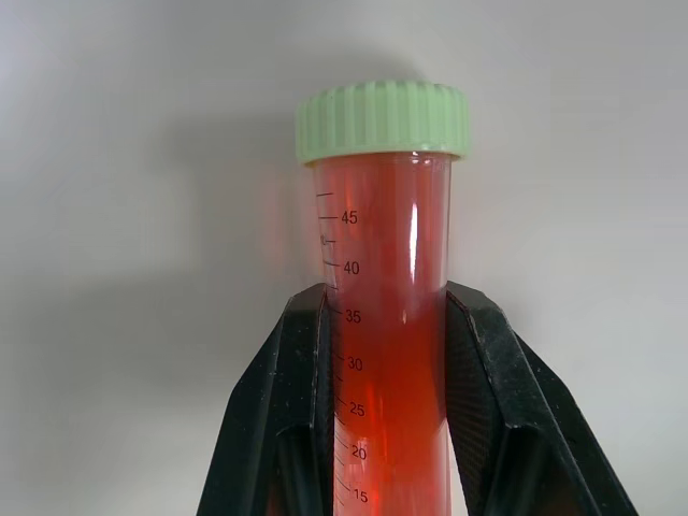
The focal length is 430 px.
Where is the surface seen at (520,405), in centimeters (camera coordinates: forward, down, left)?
(6.1, 2.1, -2.5)

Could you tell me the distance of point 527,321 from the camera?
10.5 cm

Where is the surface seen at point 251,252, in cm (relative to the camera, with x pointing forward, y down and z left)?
(11.0, -0.2, 2.4)

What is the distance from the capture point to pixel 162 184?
0.110 metres

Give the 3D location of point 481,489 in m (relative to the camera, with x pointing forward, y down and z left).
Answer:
(0.067, 0.037, -0.022)

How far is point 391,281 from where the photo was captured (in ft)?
0.260

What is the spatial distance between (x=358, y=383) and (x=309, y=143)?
0.048m

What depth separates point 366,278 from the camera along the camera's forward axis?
3.15 inches

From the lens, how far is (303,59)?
102mm

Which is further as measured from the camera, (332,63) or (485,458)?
(332,63)

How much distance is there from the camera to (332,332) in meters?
0.088

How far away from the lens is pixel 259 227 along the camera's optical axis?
10.9 cm

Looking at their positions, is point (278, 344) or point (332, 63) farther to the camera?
point (332, 63)

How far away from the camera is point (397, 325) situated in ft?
0.266

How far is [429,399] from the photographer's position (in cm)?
8.6

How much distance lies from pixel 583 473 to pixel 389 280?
4.1cm

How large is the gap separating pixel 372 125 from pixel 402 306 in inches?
1.31

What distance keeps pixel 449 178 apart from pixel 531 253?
0.033 m

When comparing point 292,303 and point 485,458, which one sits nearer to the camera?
point 485,458

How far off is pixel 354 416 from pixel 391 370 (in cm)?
1.4

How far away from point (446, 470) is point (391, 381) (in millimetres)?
30
